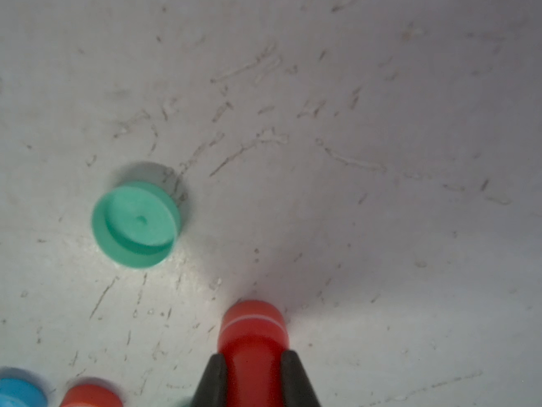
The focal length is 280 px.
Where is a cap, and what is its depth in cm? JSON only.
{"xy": [136, 219], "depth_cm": 9.2}
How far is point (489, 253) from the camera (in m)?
0.100
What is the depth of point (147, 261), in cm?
9.4
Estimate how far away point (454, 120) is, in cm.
8.4
